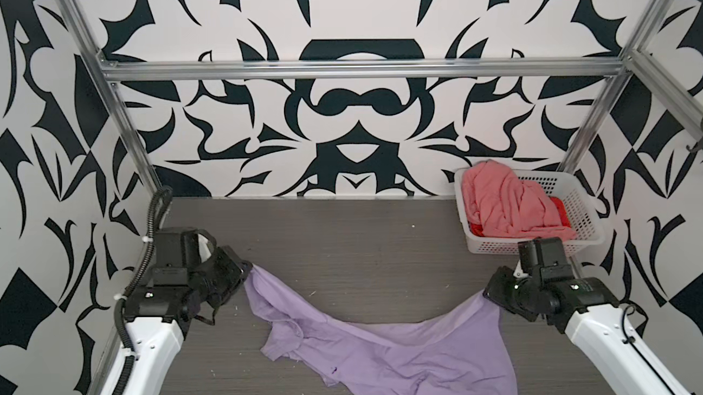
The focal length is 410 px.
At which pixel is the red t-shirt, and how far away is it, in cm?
(475, 229), 112.8 cm
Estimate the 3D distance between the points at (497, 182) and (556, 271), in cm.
56.3
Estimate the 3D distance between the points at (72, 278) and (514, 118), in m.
1.121
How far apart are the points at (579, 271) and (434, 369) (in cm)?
53.9
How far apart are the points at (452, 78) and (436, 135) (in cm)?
15.7
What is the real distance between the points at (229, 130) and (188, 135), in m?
0.113
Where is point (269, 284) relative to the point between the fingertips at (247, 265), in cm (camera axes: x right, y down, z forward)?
3.7, 4.2, 3.4
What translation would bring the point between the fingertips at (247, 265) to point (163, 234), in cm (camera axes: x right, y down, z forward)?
-7.1, -5.6, -22.0
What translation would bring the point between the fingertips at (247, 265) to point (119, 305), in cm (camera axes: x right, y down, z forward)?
-11.5, 3.9, -25.4
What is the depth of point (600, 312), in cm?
53.5
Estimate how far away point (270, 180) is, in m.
1.232
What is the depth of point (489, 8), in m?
0.868
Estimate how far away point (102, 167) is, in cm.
98.8
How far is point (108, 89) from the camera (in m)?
0.976
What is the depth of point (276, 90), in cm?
101.6
